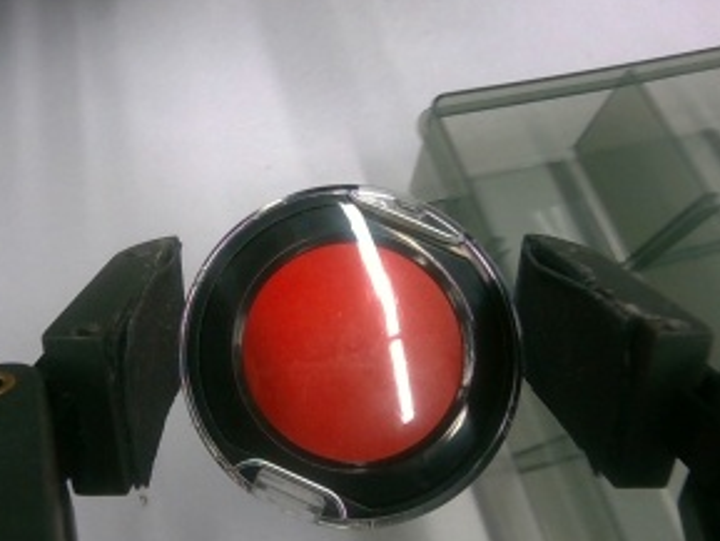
Question: Along the viewing direction, how far away is the round red disc, in centimetres? Just the number.
Answer: 8.6

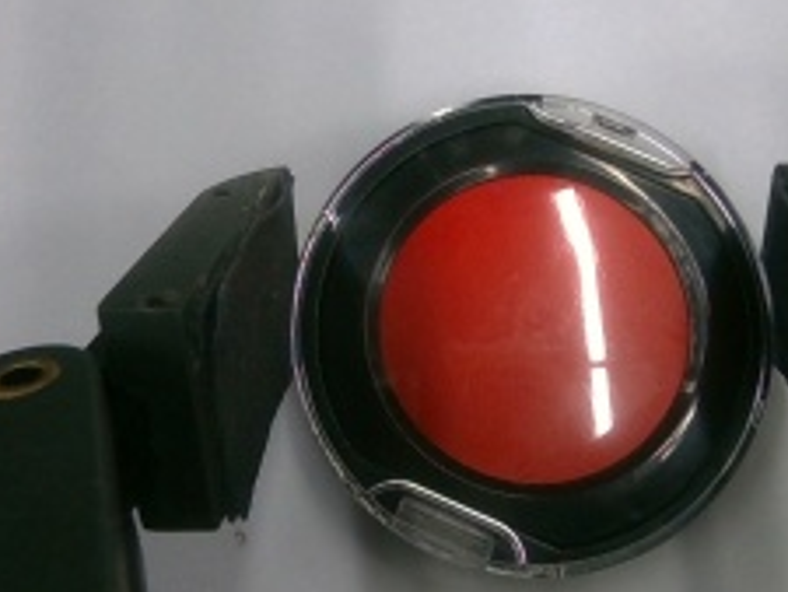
Question: Along the viewing direction, how far away is the round red disc, in centimetres? Just the number.
Answer: 8.9

